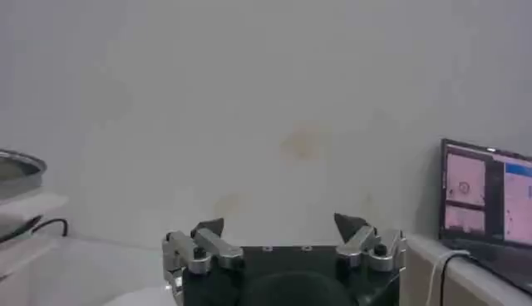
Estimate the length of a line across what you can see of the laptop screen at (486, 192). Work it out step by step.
Physical size ≈ 22.4 cm
Edges: (485, 241), (487, 147)
Size in pixels = √((487 - 485)² + (241 - 147)²) = 94 px
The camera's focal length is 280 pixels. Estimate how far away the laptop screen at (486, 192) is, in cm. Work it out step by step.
Depth = focal length × physical size / size in pixels = 280 × 22.4 / 94 = 66.7 cm
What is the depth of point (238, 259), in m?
0.13
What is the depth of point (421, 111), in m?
0.66
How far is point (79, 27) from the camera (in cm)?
58.6
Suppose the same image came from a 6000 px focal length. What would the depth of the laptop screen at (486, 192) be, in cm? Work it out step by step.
Depth = focal length × physical size / size in pixels = 6000 × 22.4 / 94 = 1429.8 cm
